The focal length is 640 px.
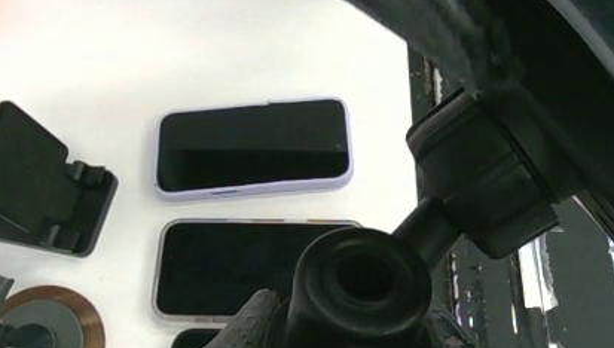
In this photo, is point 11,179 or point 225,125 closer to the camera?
point 11,179

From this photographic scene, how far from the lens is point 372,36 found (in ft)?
1.793

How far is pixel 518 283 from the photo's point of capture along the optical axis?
437mm

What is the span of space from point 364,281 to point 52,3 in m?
0.567

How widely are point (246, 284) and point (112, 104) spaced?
0.199 metres

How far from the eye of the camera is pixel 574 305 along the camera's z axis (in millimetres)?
424

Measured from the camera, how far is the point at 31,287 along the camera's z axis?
472mm

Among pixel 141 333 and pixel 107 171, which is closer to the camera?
pixel 141 333

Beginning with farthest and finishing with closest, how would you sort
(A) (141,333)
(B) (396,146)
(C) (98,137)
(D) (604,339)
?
1. (C) (98,137)
2. (B) (396,146)
3. (A) (141,333)
4. (D) (604,339)

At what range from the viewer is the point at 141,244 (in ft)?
1.584

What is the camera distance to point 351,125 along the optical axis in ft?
1.671

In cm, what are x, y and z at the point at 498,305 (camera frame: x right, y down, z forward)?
(13.3, 9.1, 43.2)

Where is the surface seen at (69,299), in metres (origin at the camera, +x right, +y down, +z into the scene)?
(-0.169, 0.090, 0.464)

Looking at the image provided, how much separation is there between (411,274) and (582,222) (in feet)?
1.268

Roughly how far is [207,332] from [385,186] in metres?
0.167

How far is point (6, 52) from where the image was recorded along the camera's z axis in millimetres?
579

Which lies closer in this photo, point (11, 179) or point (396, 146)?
point (11, 179)

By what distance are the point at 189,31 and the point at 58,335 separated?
0.888 ft

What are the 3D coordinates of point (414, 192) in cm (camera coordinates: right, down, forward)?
(8.1, 1.4, 47.8)

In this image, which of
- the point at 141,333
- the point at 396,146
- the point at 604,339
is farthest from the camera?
the point at 396,146

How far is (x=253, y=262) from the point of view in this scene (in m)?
0.457

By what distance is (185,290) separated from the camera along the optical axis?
454 millimetres

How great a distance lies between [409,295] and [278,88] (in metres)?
0.438
